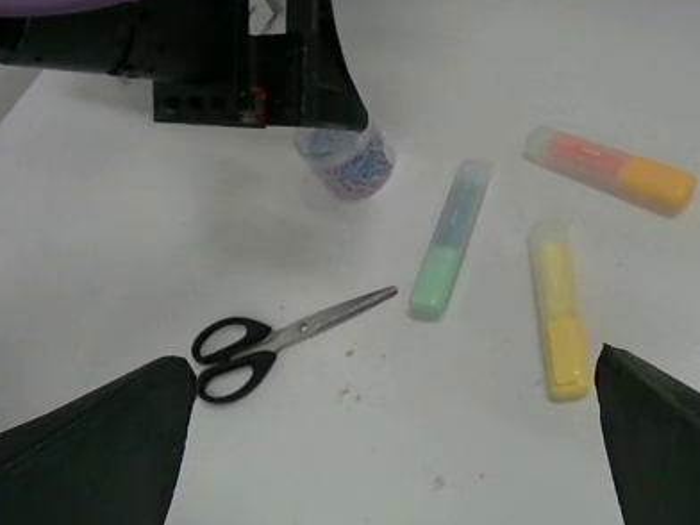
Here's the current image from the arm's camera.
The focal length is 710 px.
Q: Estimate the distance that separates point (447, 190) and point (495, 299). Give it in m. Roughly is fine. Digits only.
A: 0.10
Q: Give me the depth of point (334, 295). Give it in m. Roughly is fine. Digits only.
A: 0.50
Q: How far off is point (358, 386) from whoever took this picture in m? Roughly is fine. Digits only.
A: 0.46
